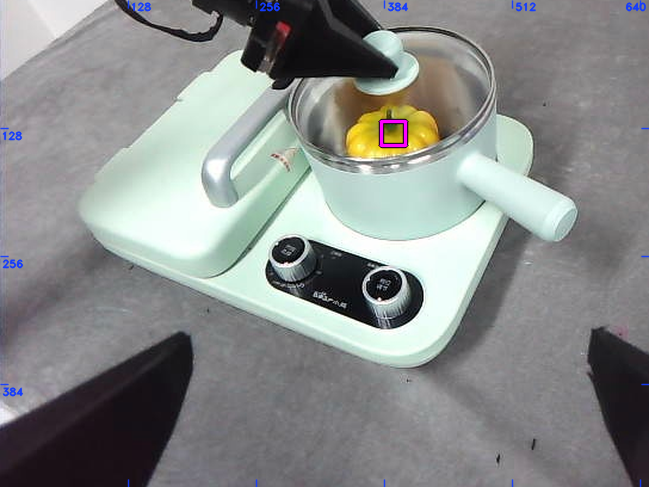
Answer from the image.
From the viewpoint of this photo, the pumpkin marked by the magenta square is 0.435 meters away.
